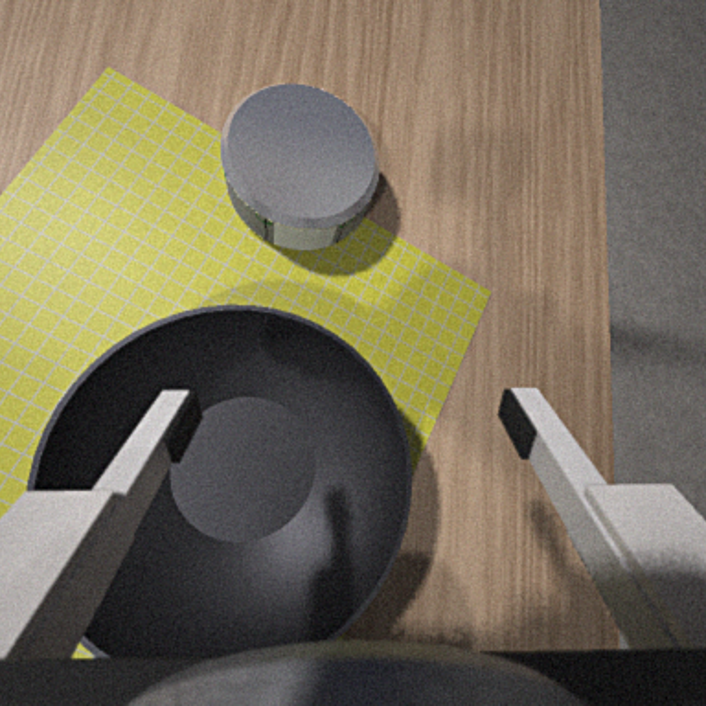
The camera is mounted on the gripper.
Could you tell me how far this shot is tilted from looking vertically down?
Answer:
14°
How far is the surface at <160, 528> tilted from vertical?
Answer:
56°
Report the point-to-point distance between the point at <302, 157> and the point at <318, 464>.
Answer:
6 in
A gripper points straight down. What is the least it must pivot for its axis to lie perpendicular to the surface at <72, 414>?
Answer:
75°
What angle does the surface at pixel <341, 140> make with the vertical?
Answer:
90°
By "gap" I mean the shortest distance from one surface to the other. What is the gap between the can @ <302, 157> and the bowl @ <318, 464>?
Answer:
2 in
